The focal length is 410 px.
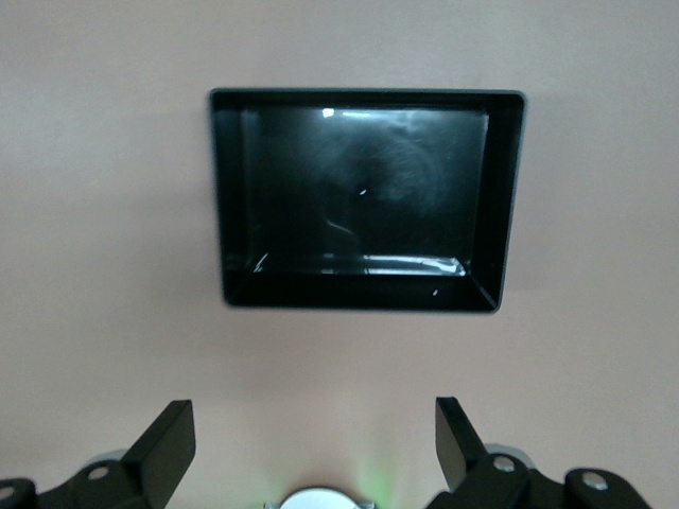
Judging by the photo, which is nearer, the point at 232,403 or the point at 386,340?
the point at 386,340

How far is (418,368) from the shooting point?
61.0 cm

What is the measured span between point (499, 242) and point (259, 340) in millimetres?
360

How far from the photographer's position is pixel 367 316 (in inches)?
23.16

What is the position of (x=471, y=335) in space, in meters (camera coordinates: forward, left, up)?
(0.591, -0.186, -0.115)

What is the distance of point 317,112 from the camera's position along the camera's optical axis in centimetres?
50.8

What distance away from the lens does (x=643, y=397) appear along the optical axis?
61.0cm

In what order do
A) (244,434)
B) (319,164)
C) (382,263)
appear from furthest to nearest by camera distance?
(244,434) → (382,263) → (319,164)

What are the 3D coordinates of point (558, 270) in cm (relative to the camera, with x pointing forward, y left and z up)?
(55.7, -29.5, -2.0)

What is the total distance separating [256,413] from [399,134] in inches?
18.44

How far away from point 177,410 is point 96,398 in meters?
0.63

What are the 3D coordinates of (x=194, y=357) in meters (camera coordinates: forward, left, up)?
(0.618, 0.223, -0.154)

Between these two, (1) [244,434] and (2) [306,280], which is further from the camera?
(1) [244,434]

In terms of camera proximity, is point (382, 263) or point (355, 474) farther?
point (355, 474)

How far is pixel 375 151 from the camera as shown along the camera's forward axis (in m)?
0.52

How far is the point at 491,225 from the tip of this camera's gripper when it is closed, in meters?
0.39

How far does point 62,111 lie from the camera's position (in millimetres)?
516

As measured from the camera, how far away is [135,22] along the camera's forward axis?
48.2cm

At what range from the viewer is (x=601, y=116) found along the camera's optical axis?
1.627 feet

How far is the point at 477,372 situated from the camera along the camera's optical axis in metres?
0.61

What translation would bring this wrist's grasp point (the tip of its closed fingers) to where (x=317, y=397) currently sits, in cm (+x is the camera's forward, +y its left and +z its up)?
(46.7, 2.7, -15.7)

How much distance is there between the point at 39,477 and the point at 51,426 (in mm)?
113

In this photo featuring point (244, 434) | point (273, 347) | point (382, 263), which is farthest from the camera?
point (244, 434)

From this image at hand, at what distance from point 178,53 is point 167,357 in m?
0.42

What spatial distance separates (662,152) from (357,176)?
38.1 cm

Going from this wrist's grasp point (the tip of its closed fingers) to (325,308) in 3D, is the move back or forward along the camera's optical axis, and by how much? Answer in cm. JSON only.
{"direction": "forward", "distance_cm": 32.4}

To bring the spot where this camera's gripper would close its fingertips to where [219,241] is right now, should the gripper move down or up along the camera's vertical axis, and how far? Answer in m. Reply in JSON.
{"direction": "up", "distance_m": 0.077}
